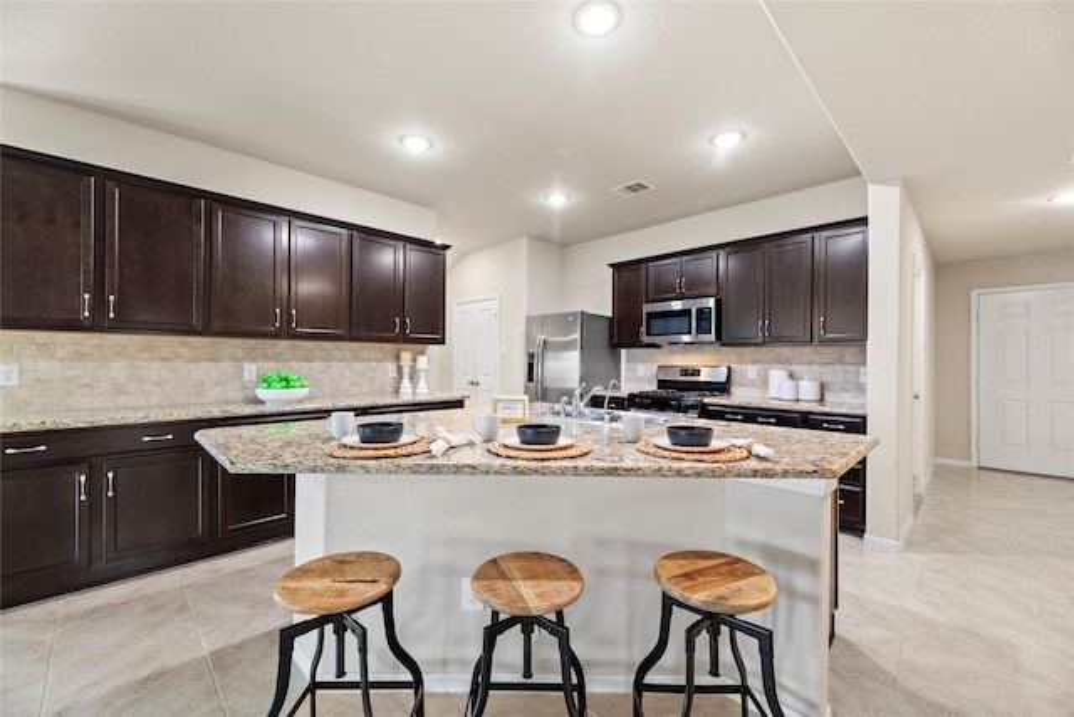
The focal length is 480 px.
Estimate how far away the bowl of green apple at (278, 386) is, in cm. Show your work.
Opposite edges: (254, 390), (309, 385)
Actual size ≈ 40.0 cm
Size in pixels = √((309 − 254)² + (390 − 385)²) = 55 px
Depth = focal length × actual size ÷ size in pixels = 480 × 40.0 ÷ 55 = 349.1 cm
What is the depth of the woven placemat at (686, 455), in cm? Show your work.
Opposite edges: (636, 449), (751, 455)
Actual size ≈ 35.2 cm
Size in pixels = √((751 − 636)² + (455 − 449)²) = 115 px
Depth = focal length × actual size ÷ size in pixels = 480 × 35.2 ÷ 115 = 146.9 cm
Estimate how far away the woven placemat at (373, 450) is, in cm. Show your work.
Opposite edges: (326, 452), (431, 445)
Actual size ≈ 32.6 cm
Size in pixels = √((431 − 326)² + (452 − 445)²) = 105 px
Depth = focal length × actual size ÷ size in pixels = 480 × 32.6 ÷ 105 = 149.0 cm
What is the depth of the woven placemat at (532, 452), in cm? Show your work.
Opposite edges: (487, 451), (590, 451)
Actual size ≈ 32.1 cm
Size in pixels = 590 − 487 = 103 px
Depth = focal length × actual size ÷ size in pixels = 480 × 32.1 ÷ 103 = 149.6 cm
